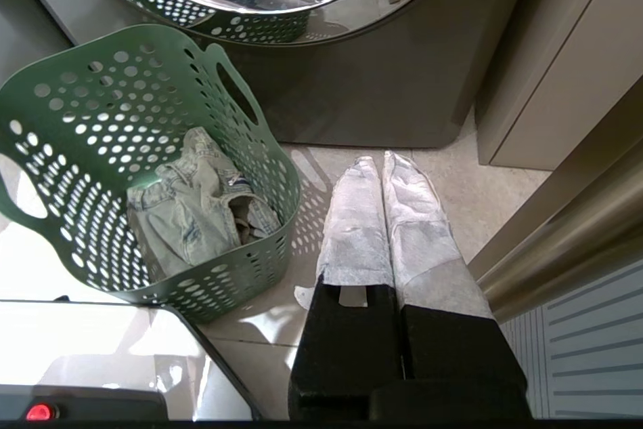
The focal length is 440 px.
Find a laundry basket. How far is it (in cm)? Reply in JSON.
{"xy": [78, 97], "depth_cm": 65.9}
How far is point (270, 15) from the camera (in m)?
0.549
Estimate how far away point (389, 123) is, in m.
0.790
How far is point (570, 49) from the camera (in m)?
0.576
